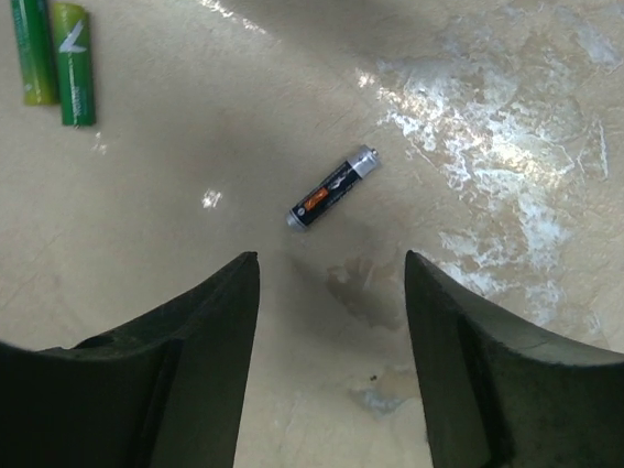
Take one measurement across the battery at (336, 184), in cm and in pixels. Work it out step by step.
Actual span ~ 4.5 cm
Edge pixels: (290, 227), (375, 150)
Span in pixels = sqrt((375 - 290)**2 + (227 - 150)**2) = 115 px
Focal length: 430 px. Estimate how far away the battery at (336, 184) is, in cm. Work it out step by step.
Depth = focal length * actual span / span in pixels = 430 * 4.5 / 115 = 16.8 cm
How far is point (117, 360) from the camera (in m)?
0.056
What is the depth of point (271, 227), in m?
0.176
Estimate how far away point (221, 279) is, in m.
0.115
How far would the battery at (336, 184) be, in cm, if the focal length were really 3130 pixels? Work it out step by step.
Depth = focal length * actual span / span in pixels = 3130 * 4.5 / 115 = 122.5 cm
